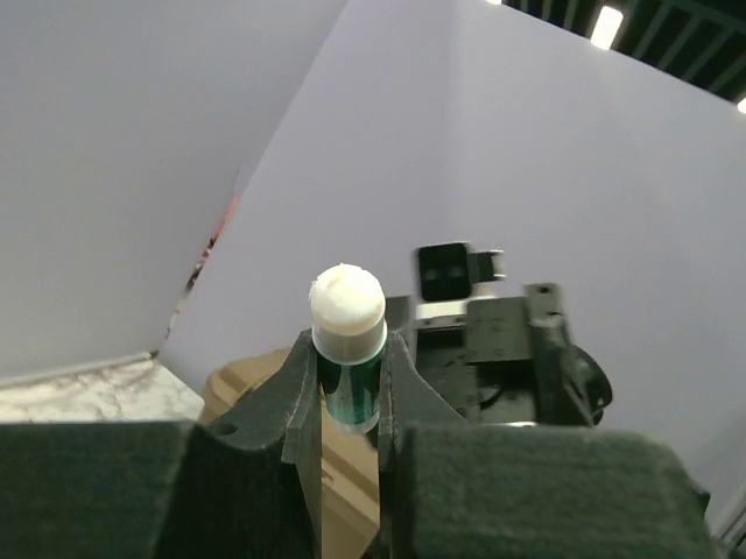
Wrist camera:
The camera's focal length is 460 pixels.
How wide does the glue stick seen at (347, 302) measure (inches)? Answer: 0.7
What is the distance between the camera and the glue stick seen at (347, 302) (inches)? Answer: 4.3
